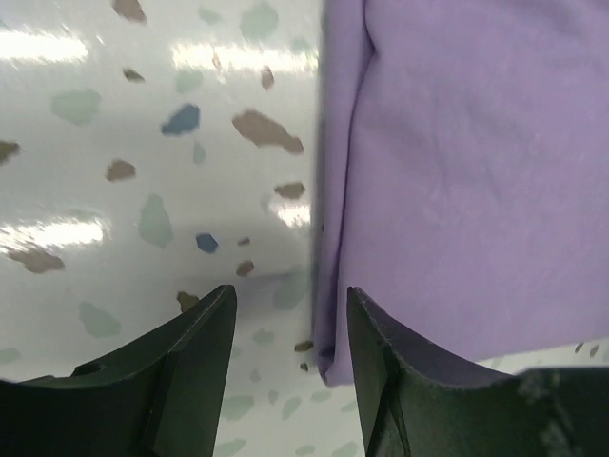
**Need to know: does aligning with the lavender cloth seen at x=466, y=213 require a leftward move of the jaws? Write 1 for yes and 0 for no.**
0

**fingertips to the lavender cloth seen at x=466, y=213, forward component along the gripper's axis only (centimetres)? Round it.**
About 6cm along the axis.

